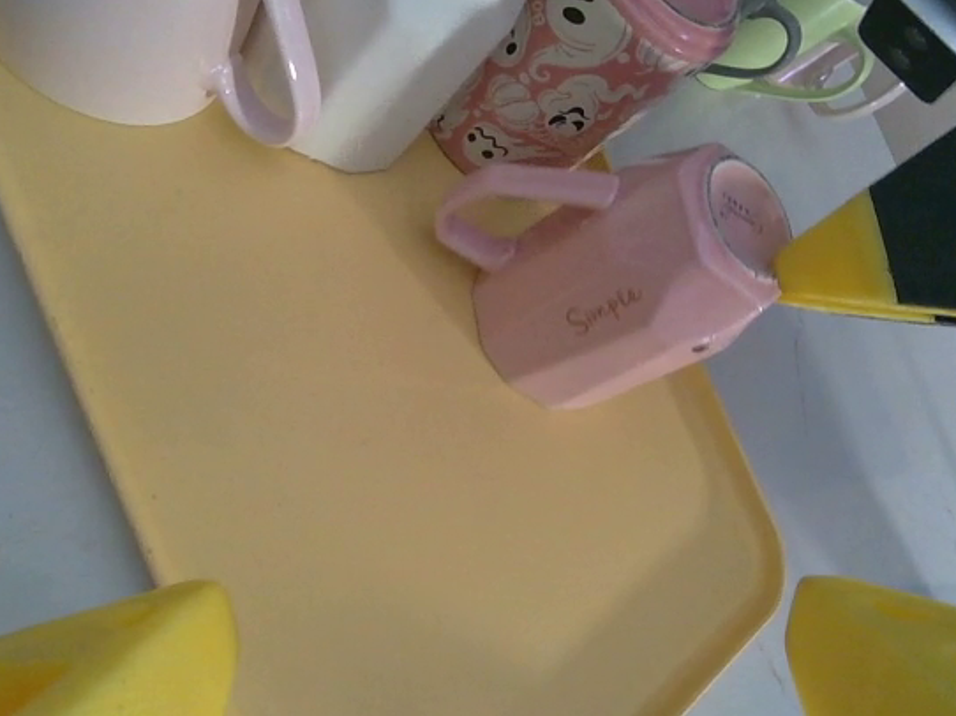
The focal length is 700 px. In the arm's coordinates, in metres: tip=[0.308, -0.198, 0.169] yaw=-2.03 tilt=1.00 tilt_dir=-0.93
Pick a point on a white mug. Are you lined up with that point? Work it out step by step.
White mug: at (113, 22)
Where the gripper would land if lowered vertically: (223, 634)
Gap right in the image ≈ -0.066 m
Gap up in the image ≈ 0.163 m
Image right, in the arm's axes = (cos(yaw), sin(yaw)) = (cos(-2.03), sin(-2.03)) = (-0.443, -0.896)
Image up, in the arm's axes = (-sin(yaw), cos(yaw)) = (0.896, -0.443)
Move = gap right * image right + gap up * image up = -0.066 * (-0.443, -0.896) + 0.163 * (0.896, -0.443) = (0.175, -0.013) m
Goal = tip + move = (0.308, -0.198) + (0.175, -0.013) = (0.483, -0.211) m
Distance to move = sqrt(0.175^2 + (-0.013)^2) = 0.175 m
Lined up (within 0.02 m)? 0.175 >= 0.02, so no
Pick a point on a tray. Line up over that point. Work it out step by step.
Tray: at (482, 584)
Where the gripper would land if lowered vertically: (223, 634)
Gap right in the image ≈ 0.094 m
Gap up in the image ≈ 0.018 m
Image right, in the arm's axes = (cos(yaw), sin(yaw)) = (cos(-2.03), sin(-2.03)) = (-0.443, -0.896)
Image up, in the arm's axes = (-sin(yaw), cos(yaw)) = (0.896, -0.443)
Move = gap right * image right + gap up * image up = 0.094 * (-0.443, -0.896) + 0.018 * (0.896, -0.443) = (-0.026, -0.092) m
Goal = tip + move = (0.308, -0.198) + (-0.026, -0.092) = (0.282, -0.290) m
Distance to move = sqrt((-0.026)^2 + (-0.092)^2) = 0.096 m
Lined up before moving (within 0.02 m)? 0.096 >= 0.02, so no
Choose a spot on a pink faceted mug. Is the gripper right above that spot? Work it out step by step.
Pink faceted mug: at (642, 275)
Where the gripper would land if lowered vertically: (223, 634)
Gap right in the image ≈ 0.106 m
Gap up in the image ≈ 0.116 m
Image right, in the arm's axes = (cos(yaw), sin(yaw)) = (cos(-2.03), sin(-2.03)) = (-0.443, -0.896)
Image up, in the arm's axes = (-sin(yaw), cos(yaw)) = (0.896, -0.443)
Move = gap right * image right + gap up * image up = 0.106 * (-0.443, -0.896) + 0.116 * (0.896, -0.443) = (0.057, -0.146) m
Goal = tip + move = (0.308, -0.198) + (0.057, -0.146) = (0.365, -0.344) m
Distance to move = sqrt(0.057^2 + (-0.146)^2) = 0.157 m
Lined up (within 0.02 m)? 0.157 >= 0.02, so no
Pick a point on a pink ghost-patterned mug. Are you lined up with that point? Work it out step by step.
Pink ghost-patterned mug: at (627, 13)
Where the gripper would land if lowered vertically: (223, 634)
Gap right in the image ≈ 0.076 m
Gap up in the image ≈ 0.195 m
Image right, in the arm's axes = (cos(yaw), sin(yaw)) = (cos(-2.03), sin(-2.03)) = (-0.443, -0.896)
Image up, in the arm's axes = (-sin(yaw), cos(yaw)) = (0.896, -0.443)
Move = gap right * image right + gap up * image up = 0.076 * (-0.443, -0.896) + 0.195 * (0.896, -0.443) = (0.141, -0.154) m
Goal = tip + move = (0.308, -0.198) + (0.141, -0.154) = (0.449, -0.352) m
Distance to move = sqrt(0.141^2 + (-0.154)^2) = 0.209 m
Lined up (within 0.02 m)? 0.209 >= 0.02, so no
